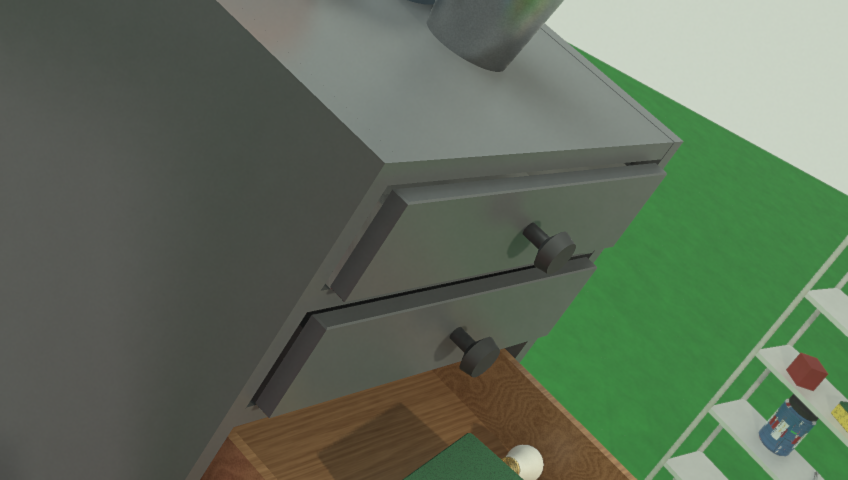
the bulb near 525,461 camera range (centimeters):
98.3
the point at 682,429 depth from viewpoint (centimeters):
348.1
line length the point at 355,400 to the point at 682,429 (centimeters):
262.5
